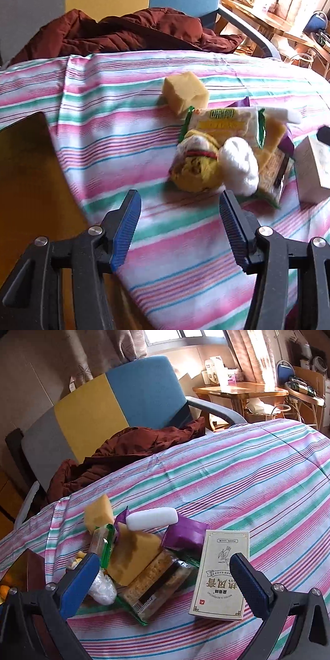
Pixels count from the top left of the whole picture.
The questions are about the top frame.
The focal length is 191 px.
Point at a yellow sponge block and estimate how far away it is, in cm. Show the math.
Pixel: (185, 92)
Edges: (165, 102), (204, 85)
Apparent size = √((204 − 165)² + (102 − 85)²) = 43 px
Real size ≈ 6.6 cm
Depth = focal length × real size ÷ apparent size = 191 × 6.6 ÷ 43 = 29.3 cm
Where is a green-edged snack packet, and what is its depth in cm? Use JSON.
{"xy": [221, 120], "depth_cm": 23.5}
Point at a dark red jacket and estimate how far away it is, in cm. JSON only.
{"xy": [128, 32], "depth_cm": 41.9}
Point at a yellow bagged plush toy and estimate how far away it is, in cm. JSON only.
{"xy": [195, 167], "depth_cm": 18.9}
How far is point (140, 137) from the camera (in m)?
0.247
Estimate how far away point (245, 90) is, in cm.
36.9
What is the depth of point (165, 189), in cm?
21.3
